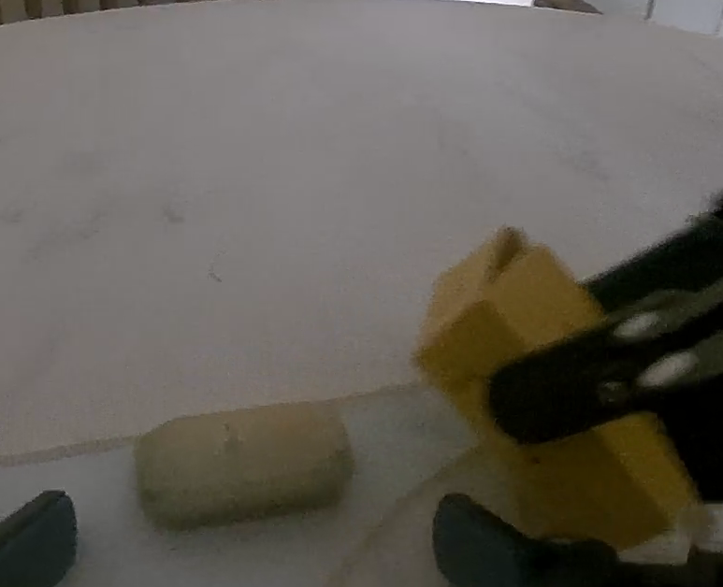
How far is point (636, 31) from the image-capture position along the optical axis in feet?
1.519

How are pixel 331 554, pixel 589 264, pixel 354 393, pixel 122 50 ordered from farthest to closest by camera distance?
pixel 122 50 > pixel 589 264 > pixel 354 393 > pixel 331 554

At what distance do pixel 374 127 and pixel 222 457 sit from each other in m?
0.185

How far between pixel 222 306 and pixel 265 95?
134mm

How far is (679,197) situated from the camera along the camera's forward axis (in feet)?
0.986

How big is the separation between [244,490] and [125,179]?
0.144 metres

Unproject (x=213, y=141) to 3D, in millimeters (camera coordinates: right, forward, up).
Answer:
(-58, 277, 61)

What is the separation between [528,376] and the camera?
124 mm

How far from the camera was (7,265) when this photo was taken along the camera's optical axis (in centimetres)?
21.2

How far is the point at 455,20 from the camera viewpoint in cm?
41.1

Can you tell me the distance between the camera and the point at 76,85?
0.300m

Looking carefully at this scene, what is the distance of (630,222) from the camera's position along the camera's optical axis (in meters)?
0.279

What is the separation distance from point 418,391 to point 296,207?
3.49 inches

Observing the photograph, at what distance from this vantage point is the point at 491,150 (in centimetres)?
30.1

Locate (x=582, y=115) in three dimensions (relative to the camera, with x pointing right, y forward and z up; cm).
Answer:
(11.3, 34.3, 9.0)

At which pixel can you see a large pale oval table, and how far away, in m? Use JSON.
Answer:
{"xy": [88, 227], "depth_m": 0.230}

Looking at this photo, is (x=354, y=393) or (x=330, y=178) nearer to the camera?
(x=354, y=393)

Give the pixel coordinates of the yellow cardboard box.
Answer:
[601, 479]
